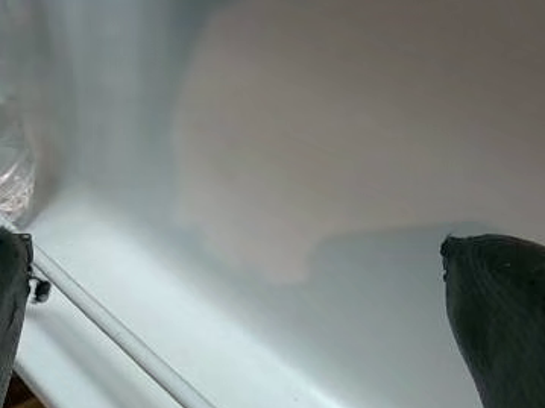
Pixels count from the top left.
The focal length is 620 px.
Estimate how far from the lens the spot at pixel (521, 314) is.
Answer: 82 mm
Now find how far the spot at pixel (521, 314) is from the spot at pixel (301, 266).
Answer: 114 mm
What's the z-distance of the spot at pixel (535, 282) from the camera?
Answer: 81 mm
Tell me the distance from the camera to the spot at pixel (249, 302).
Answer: 214 mm
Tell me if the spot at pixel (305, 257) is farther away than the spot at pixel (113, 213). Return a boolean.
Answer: false
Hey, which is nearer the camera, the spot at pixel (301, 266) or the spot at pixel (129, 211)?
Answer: the spot at pixel (301, 266)
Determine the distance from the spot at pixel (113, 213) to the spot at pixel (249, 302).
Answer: 77 mm
